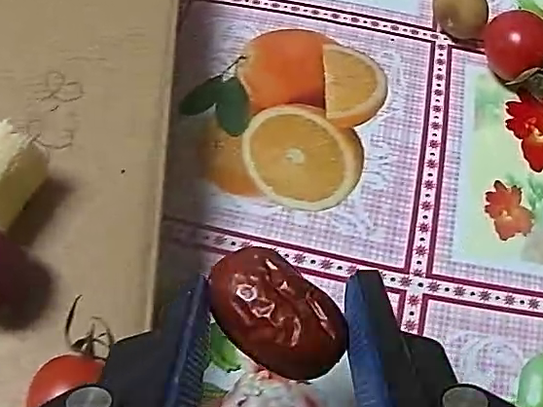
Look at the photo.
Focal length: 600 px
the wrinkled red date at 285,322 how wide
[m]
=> It measures about 0.019m.
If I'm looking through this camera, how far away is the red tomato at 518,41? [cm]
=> Close to 23.5cm.
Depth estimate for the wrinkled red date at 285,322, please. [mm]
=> Depth: 111mm.
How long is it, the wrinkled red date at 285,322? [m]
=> close to 0.031m
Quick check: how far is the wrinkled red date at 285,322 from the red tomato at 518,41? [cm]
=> I get 17.6cm.
